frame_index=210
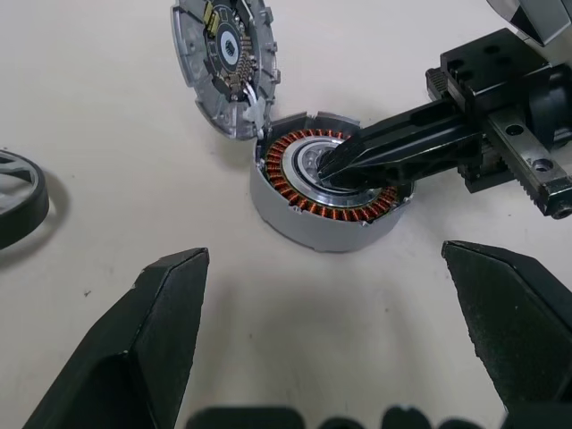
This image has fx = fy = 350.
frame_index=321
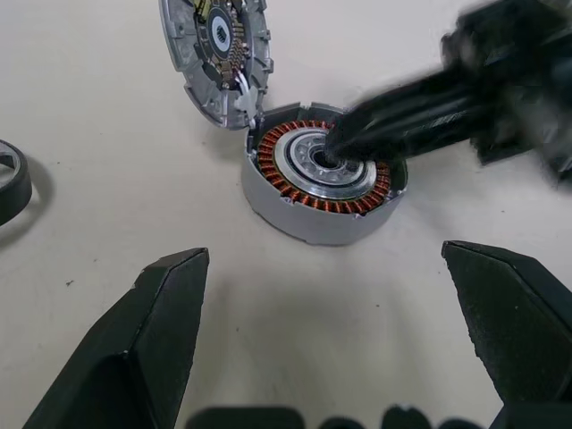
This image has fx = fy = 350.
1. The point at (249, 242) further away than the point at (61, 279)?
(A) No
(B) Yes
(B) Yes
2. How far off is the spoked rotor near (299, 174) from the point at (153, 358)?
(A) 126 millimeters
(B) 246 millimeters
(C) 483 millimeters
(A) 126 millimeters
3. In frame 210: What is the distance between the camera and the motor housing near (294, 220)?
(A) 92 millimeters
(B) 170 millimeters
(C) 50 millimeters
(B) 170 millimeters
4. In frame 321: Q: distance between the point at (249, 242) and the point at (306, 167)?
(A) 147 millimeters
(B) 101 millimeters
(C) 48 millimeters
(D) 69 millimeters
(C) 48 millimeters
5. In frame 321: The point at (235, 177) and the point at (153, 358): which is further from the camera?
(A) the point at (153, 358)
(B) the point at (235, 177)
(B) the point at (235, 177)
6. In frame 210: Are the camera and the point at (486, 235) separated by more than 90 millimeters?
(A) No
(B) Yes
(B) Yes
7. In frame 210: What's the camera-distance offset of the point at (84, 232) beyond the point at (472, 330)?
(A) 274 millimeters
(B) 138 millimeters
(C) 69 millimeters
(C) 69 millimeters
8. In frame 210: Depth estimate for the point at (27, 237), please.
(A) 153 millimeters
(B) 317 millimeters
(A) 153 millimeters
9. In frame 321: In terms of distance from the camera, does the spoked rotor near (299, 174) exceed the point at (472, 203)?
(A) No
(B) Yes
(A) No
